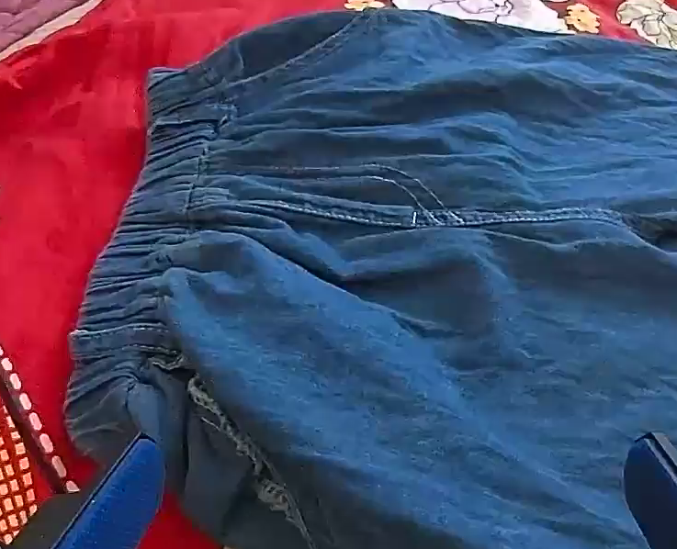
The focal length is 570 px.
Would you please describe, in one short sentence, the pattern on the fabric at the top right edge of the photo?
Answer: It has a floral pattern on a pale background.
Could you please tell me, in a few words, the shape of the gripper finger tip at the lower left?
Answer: Tapered, with an angled tip
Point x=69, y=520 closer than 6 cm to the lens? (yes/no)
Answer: no
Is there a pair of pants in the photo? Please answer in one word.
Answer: Yes
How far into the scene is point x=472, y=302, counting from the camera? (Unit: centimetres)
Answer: 19.1
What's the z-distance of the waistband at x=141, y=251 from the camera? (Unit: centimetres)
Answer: 19.4
